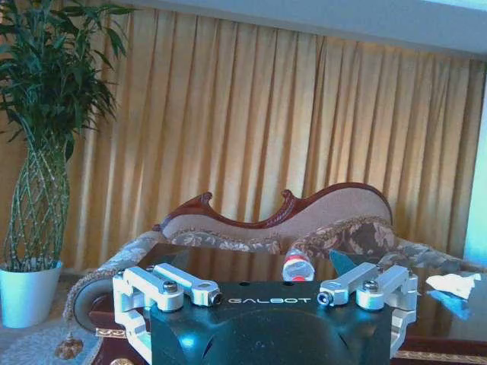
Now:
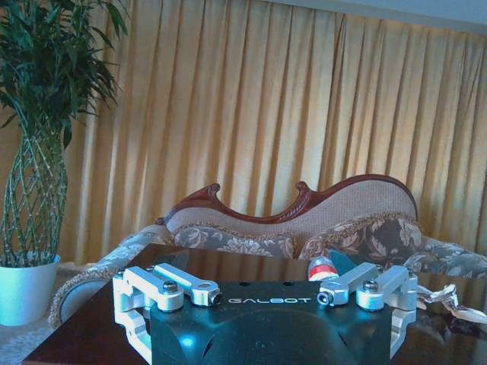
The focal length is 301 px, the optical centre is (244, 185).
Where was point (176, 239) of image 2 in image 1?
[172, 243]
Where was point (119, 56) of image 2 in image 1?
[117, 75]
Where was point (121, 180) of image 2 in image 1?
[118, 190]
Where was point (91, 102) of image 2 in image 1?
[92, 117]
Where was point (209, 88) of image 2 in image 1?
[201, 104]
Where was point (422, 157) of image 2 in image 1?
[398, 165]
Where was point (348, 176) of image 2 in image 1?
[330, 184]
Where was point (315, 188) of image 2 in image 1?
[299, 196]
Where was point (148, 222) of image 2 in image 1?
[145, 229]
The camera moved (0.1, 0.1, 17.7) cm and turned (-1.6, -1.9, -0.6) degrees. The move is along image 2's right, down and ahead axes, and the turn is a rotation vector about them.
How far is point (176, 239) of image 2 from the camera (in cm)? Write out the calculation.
Same point in image 1: (172, 243)
Lens distortion: small
Corrected for the turn = (172, 243) rotated by (1.6, 1.9, 0.6) degrees = (182, 233)
Disparity in x = 182 − 176 = 6 px, too small to triangulate
Depth by eye ≈ 164.6 cm
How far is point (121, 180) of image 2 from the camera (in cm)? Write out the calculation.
Same point in image 1: (118, 190)
Lens distortion: small
Corrected for the turn = (118, 190) rotated by (1.6, 1.9, 0.6) degrees = (130, 180)
Disparity in x = 130 − 121 = 9 px, too small to triangulate
Depth by eye ≈ 240.2 cm
